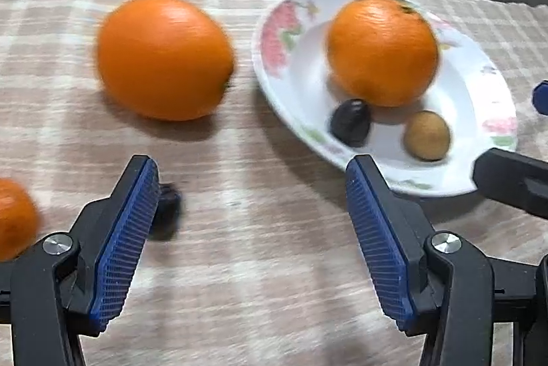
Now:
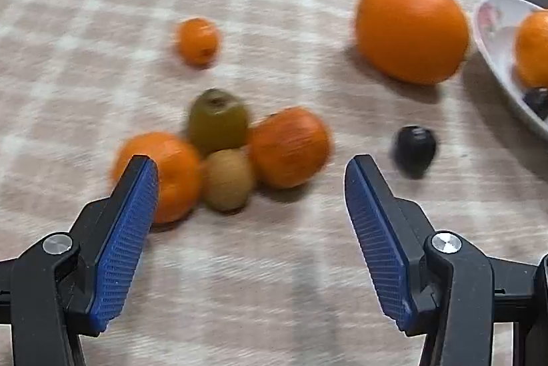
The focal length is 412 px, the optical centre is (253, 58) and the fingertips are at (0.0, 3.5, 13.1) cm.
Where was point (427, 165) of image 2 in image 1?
[174, 224]
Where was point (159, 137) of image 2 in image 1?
out of view
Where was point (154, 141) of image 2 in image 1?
out of view
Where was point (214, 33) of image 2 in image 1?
out of view
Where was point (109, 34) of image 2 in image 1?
out of view
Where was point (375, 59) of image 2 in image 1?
[122, 99]
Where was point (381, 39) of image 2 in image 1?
[120, 78]
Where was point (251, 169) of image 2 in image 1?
out of view
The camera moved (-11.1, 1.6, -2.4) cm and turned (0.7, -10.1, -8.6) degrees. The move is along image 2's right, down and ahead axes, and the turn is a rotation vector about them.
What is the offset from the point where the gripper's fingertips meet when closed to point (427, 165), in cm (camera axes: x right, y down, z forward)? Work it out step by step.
Match in image 1: (174, 224)
Lens distortion: too large to triangulate
Depth ≈ 19.7 cm
Right of the camera ≈ 9.1 cm
Down from the camera ≈ 5.6 cm
Offset = (right, down, depth) - fingertips = (9.1, 5.6, 19.7) - (0.0, 3.5, 13.1) = (9.1, 2.1, 6.6) cm
Would closing now pinch that exact spot? no
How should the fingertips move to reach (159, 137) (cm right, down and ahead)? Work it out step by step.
Match in image 1: out of view, so can't triangulate
Depth ≈ 15.9 cm
Right of the camera ≈ -3.8 cm
Down from the camera ≈ 3.2 cm
Offset = (right, down, depth) - fingertips = (-3.8, 3.2, 15.9) - (0.0, 3.5, 13.1) = (-3.8, -0.3, 2.8) cm
Would closing now pinch that exact spot? no
